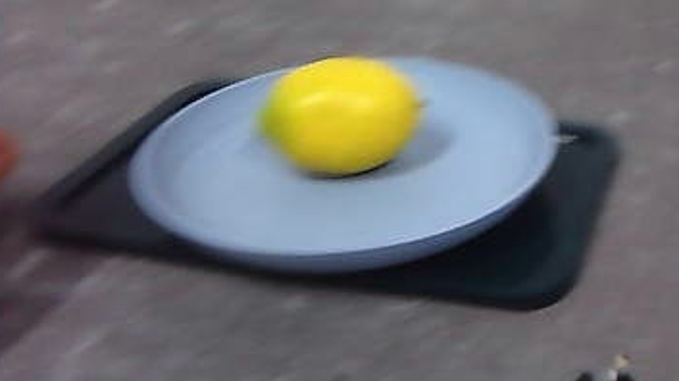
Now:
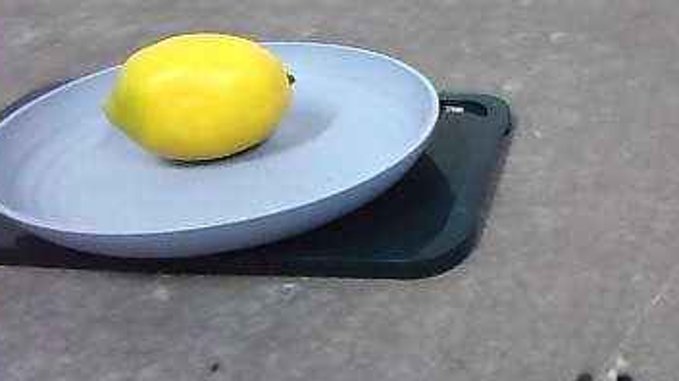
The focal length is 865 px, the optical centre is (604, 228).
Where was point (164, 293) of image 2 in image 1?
[298, 303]
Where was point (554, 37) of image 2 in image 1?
[663, 67]
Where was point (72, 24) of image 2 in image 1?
[218, 18]
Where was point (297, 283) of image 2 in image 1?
[414, 306]
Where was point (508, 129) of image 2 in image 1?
[613, 164]
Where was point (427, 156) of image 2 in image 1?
[539, 190]
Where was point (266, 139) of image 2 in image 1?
[393, 158]
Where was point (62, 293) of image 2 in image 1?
[210, 293]
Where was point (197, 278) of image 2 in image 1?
[326, 290]
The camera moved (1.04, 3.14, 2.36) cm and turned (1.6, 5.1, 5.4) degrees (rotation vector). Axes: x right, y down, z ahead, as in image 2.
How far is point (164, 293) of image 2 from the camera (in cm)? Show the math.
Match in image 1: (298, 303)
Lens distortion: small
Corrected for the turn = (298, 303) rotated by (-1.6, -5.1, -5.4) degrees = (217, 364)
Disparity in y = 364 - 293 = 71 px
Pixels from centre = 364 - 228 = 136 px
Depth = (focal length * move down - pixels from centre * move ahead) / disparity = (865 * 3.14 - 136 * 2.36) / 71 = (2716.1 - 320.96) / 71 = 2395.14 / 71 = 33.7 cm
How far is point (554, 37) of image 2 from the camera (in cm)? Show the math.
Match in image 1: (663, 67)
Lens distortion: small
Corrected for the turn = (663, 67) rotated by (-1.6, -5.1, -5.4) degrees = (572, 91)
Disparity in y = 91 - 37 = 54 px
Pixels from centre = 91 - 228 = -137 px
Depth = (focal length * move down - pixels from centre * move ahead) / disparity = (865 * 3.14 - (-137) * 2.36) / 54 = (2716.1 - (-323.32)) / 54 = 3039.42 / 54 = 56.3 cm
